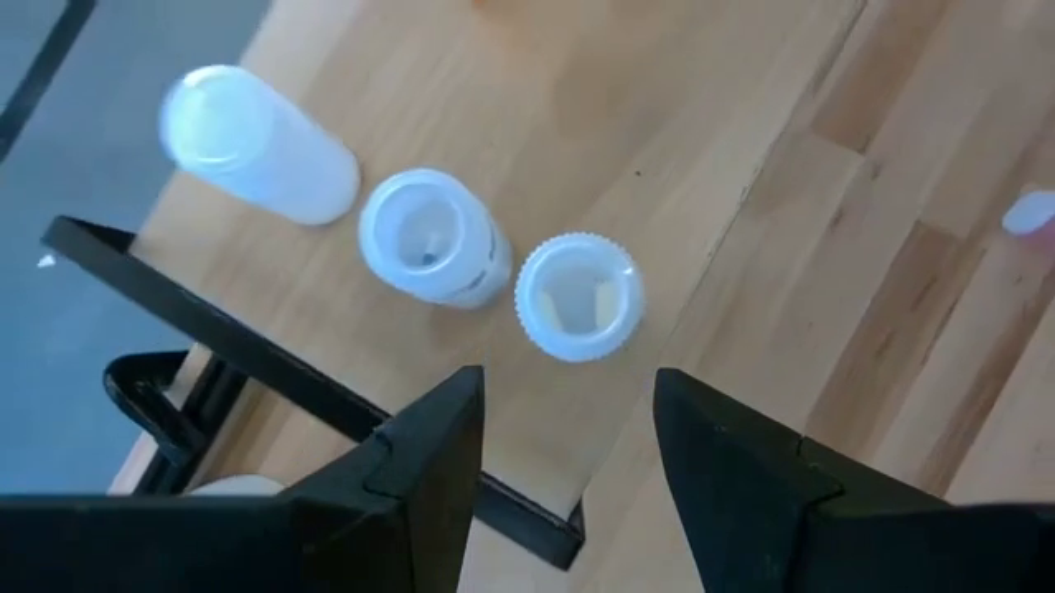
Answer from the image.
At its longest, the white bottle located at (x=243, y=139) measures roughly 6.2 centimeters.
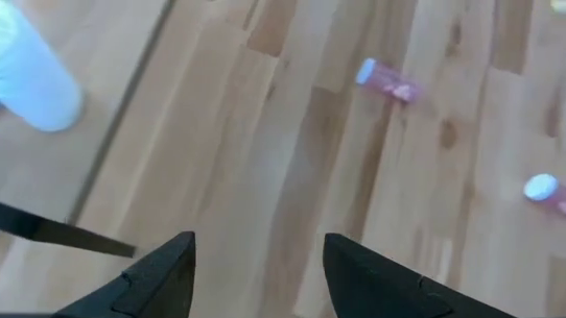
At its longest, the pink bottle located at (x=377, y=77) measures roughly 7.1 centimeters.
